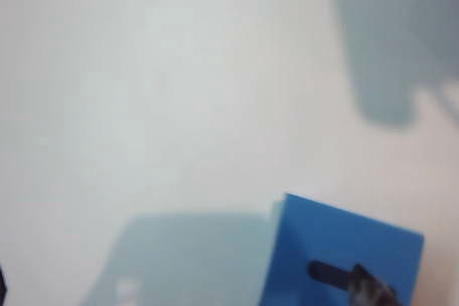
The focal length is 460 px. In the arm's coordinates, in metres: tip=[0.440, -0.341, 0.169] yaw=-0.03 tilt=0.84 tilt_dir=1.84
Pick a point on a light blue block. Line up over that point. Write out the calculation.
Light blue block: at (340, 268)
Going straight down, the gripper lands at: (260, 261)
Gap right in the image ≈ 0.029 m
Gap up in the image ≈ -0.001 m
Image right, in the arm's axes = (cos(yaw), sin(yaw)) = (cos(-0.03), sin(-0.03)) = (1.000, -0.030)
Image up, in the arm's axes = (-sin(yaw), cos(yaw)) = (0.030, 1.000)
Move = gap right × image right + gap up × image up = 0.029 × (1.000, -0.030) + (-0.001) × (0.030, 1.000) = (0.029, -0.002) m
New position = tip + move = (0.440, -0.341) + (0.029, -0.002) = (0.469, -0.343) m
Distance to move = √(0.029² + (-0.002)²) = 0.029 m
Lined up before moving (within 0.02 m)? 0.029 ≥ 0.02, so no
